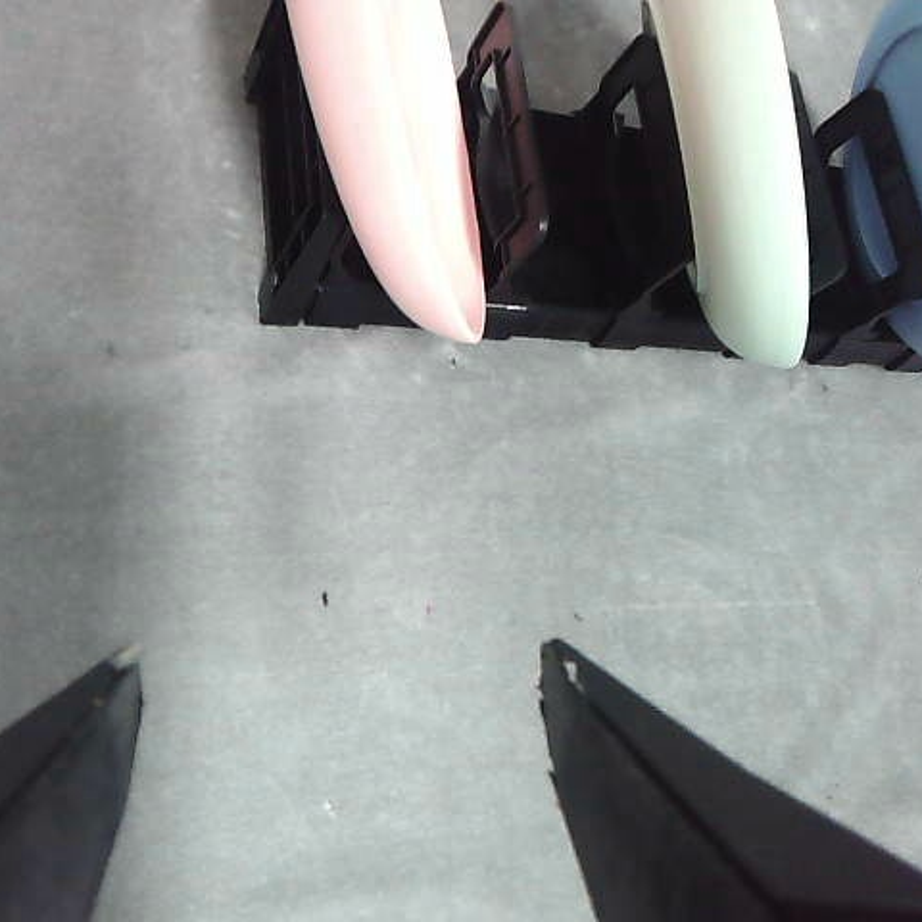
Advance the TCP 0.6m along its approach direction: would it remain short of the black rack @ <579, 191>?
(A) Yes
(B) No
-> B
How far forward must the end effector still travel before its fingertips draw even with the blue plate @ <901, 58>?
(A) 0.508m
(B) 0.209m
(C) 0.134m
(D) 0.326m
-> D
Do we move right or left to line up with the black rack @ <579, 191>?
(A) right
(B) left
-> A
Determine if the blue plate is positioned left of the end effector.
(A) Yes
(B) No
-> B
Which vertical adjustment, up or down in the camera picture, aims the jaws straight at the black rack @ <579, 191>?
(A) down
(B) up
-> B
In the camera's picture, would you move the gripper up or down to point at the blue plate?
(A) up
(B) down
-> A
